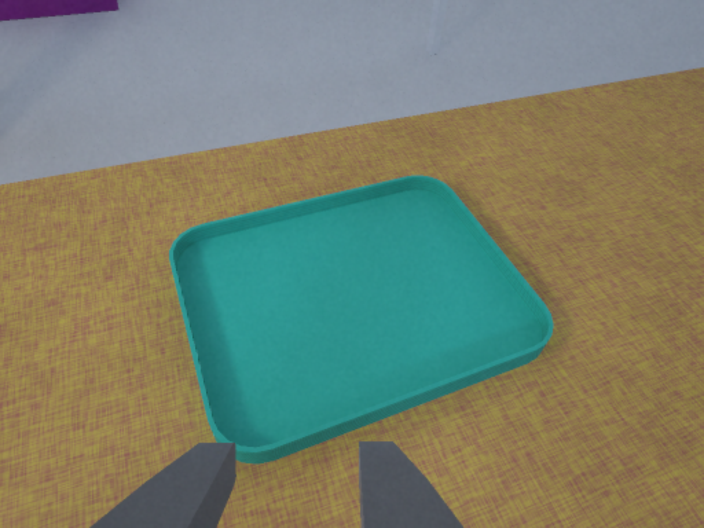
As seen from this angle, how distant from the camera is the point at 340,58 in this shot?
2.14 m

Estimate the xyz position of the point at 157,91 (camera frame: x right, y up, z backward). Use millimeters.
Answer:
(-734, 651, -1901)

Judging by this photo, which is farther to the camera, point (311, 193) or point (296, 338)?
point (311, 193)

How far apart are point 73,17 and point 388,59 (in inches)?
56.55

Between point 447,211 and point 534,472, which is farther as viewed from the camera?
point 447,211

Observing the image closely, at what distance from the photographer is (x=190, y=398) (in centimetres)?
34.2

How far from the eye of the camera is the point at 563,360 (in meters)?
0.38

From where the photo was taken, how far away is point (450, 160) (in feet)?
1.75

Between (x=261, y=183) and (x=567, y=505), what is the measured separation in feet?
1.20

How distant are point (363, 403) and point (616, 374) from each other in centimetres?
19.0

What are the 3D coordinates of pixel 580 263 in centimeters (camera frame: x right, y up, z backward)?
(20.2, 0.1, -44.4)

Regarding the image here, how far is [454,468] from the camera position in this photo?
0.32 m

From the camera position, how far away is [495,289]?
0.41 m

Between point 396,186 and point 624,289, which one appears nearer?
point 624,289

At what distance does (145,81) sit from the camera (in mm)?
1941

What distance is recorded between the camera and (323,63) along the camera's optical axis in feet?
6.91

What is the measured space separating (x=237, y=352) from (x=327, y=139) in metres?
0.28
